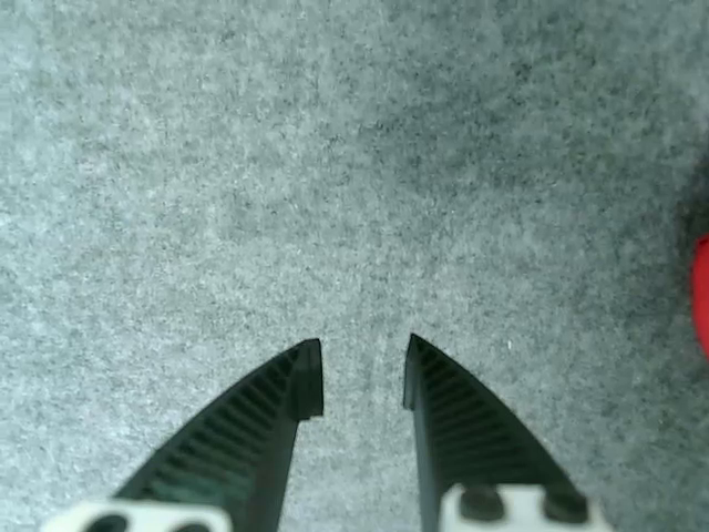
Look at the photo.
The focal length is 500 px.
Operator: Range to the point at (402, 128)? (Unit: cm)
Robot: 18.2 cm
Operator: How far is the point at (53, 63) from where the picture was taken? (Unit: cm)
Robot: 18.1 cm
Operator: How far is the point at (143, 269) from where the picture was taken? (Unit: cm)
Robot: 20.1 cm
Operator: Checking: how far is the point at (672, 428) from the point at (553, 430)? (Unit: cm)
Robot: 5.1 cm
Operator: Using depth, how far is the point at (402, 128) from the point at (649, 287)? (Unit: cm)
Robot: 11.5 cm
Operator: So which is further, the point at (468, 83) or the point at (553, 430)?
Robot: the point at (553, 430)
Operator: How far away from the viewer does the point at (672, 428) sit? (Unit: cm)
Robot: 21.4 cm
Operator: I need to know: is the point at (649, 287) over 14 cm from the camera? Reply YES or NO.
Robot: YES
